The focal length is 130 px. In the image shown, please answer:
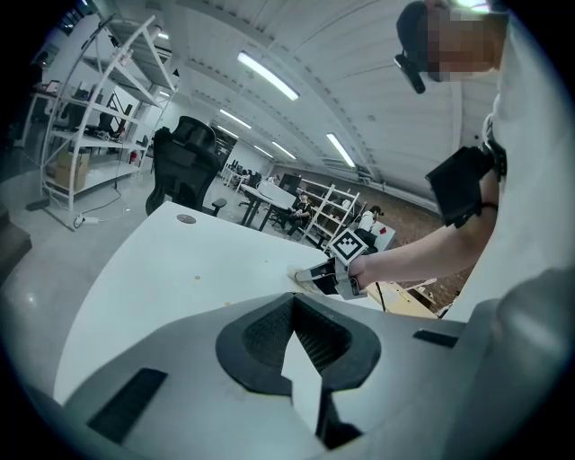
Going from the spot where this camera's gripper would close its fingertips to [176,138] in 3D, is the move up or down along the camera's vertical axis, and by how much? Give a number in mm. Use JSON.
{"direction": "up", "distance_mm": 545}

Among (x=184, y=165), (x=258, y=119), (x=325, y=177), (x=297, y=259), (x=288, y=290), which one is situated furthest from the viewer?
(x=325, y=177)

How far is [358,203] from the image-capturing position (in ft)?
12.985

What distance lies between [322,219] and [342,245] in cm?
429.4

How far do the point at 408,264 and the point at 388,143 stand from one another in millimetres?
3102

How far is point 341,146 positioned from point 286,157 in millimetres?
3410

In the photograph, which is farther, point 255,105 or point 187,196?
point 255,105

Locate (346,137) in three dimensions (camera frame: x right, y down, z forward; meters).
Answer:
(1.335, -2.199, 2.810)

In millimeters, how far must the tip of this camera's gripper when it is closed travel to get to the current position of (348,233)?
244

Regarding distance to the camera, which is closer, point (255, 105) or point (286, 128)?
point (255, 105)

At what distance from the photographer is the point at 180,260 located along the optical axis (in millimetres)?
215

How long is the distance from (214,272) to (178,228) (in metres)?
0.165

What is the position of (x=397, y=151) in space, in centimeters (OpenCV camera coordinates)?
(218.0, -156.7, 215.2)

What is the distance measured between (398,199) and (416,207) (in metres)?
0.569

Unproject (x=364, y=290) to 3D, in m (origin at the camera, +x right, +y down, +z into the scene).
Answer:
(0.179, 0.154, 0.292)

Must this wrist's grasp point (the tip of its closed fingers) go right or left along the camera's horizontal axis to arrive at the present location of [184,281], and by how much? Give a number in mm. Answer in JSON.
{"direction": "left", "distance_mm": 185}

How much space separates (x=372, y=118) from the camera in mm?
1793

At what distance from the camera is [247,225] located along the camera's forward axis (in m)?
2.425

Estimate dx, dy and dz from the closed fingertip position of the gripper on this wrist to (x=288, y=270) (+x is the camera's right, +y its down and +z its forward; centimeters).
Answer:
(-1.5, 7.7, 28.7)

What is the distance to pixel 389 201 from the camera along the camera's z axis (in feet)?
11.174

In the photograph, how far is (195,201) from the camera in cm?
80.1

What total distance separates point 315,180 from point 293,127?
2611 mm

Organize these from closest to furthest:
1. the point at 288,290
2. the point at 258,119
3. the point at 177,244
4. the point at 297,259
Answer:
the point at 177,244, the point at 288,290, the point at 297,259, the point at 258,119

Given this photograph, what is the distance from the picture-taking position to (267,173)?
19.769 ft

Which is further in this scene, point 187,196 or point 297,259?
point 187,196

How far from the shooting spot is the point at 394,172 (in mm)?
2873

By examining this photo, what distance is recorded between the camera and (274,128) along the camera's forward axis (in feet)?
13.774
